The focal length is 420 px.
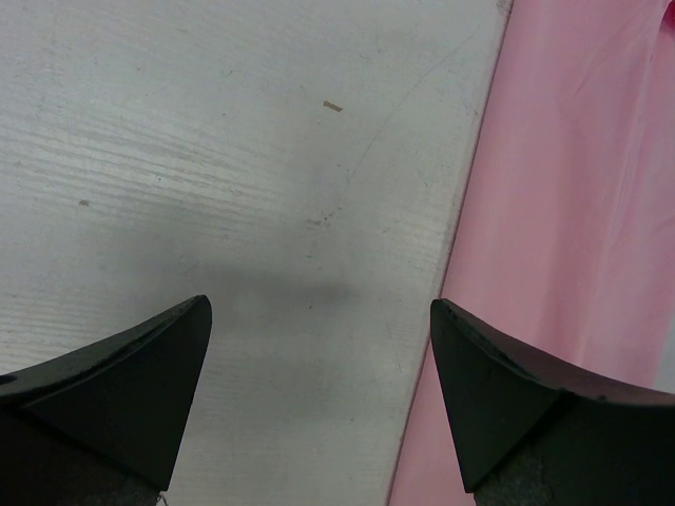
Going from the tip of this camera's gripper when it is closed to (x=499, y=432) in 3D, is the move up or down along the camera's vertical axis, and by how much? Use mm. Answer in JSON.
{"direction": "down", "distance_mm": 20}

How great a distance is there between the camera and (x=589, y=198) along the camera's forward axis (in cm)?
28.2

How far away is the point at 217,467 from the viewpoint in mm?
206

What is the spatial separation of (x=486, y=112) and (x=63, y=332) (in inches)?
9.73

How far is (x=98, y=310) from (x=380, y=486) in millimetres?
183

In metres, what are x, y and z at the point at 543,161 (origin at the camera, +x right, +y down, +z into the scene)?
(0.133, -0.061, 0.263)

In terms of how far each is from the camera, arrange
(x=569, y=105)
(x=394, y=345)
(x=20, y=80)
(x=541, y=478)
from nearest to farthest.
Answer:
(x=541, y=478) < (x=20, y=80) < (x=394, y=345) < (x=569, y=105)

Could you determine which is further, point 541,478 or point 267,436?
point 267,436

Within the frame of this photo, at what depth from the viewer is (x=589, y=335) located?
0.974ft

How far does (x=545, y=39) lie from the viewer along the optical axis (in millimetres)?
254

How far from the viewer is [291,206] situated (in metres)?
0.207

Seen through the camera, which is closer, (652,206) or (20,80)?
(20,80)

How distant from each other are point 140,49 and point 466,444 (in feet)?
0.635

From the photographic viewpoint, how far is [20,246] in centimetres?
16.7

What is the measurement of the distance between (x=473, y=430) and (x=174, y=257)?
14.4 centimetres

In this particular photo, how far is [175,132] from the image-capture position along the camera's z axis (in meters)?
0.184

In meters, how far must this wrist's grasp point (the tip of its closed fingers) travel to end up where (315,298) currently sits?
0.068

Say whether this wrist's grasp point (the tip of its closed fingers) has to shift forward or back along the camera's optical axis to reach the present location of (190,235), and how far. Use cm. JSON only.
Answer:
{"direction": "forward", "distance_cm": 4.1}

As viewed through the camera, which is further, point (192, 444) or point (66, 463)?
point (192, 444)

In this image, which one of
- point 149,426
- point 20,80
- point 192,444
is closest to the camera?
point 149,426

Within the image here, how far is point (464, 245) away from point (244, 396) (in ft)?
0.494

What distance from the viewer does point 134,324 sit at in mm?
186

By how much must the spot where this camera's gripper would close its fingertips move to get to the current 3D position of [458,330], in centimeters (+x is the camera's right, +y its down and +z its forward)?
(3.9, 0.3, -3.3)

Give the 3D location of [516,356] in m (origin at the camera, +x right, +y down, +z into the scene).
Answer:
(0.039, 0.022, 0.090)

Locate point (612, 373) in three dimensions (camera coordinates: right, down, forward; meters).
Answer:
(0.210, 0.088, 0.311)

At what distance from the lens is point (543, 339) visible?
280 mm

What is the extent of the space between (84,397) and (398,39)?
217 mm
